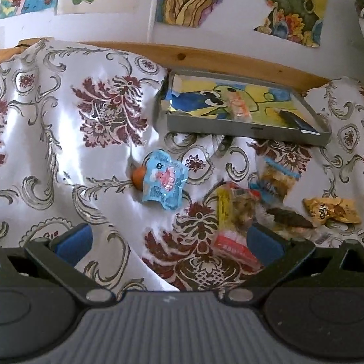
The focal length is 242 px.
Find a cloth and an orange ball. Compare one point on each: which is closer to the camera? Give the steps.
Cloth: at (15, 135), depth ≈ 31.0 cm
Orange ball: at (138, 173), depth ≈ 34.6 cm
Compare the depths: 31.0 < 34.6
Answer: cloth
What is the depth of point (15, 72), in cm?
35.7
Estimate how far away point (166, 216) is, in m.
0.31
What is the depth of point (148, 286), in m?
0.18
